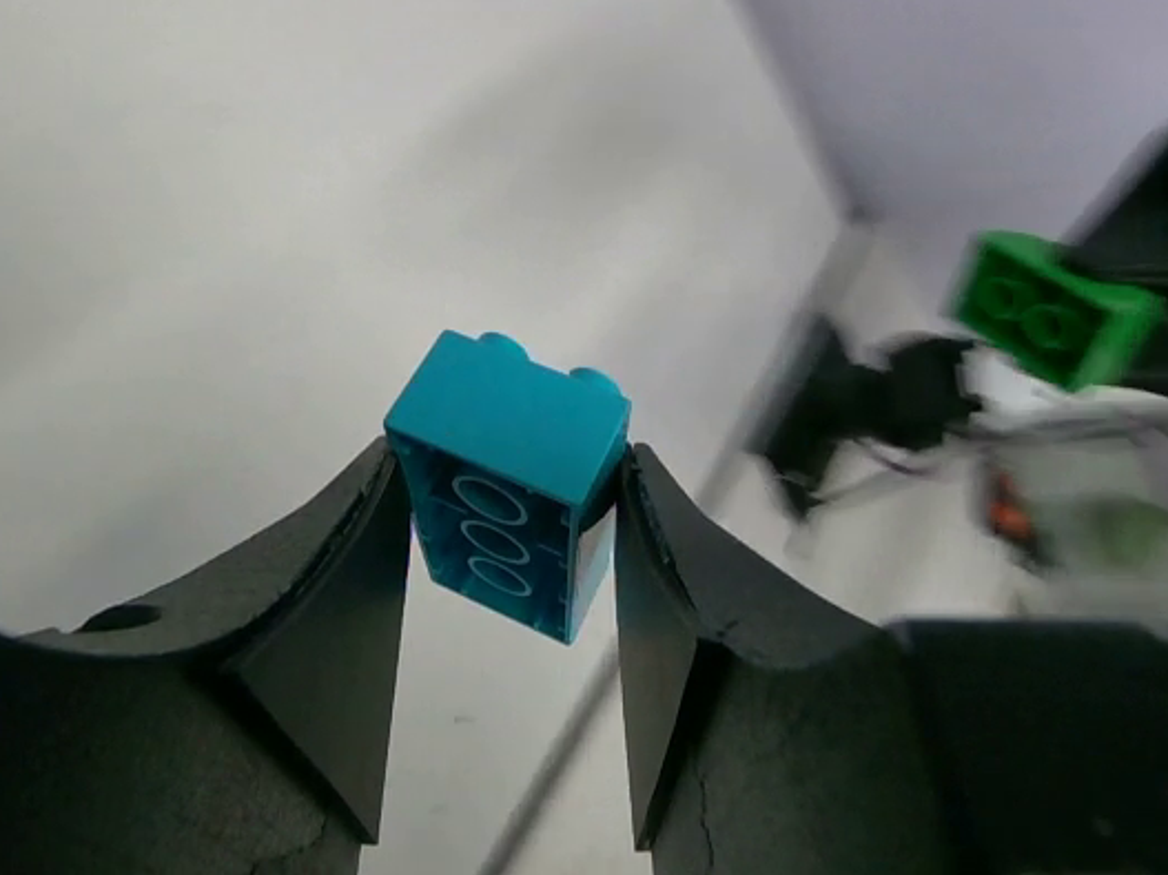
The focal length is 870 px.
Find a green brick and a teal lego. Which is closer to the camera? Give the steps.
Green brick: at (1071, 331), depth ≈ 25.5 cm
Teal lego: at (510, 446), depth ≈ 12.3 cm
Comparison: 12.3 < 25.5
Answer: teal lego
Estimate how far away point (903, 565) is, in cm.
74.8
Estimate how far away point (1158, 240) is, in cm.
25.4
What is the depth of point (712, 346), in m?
0.624
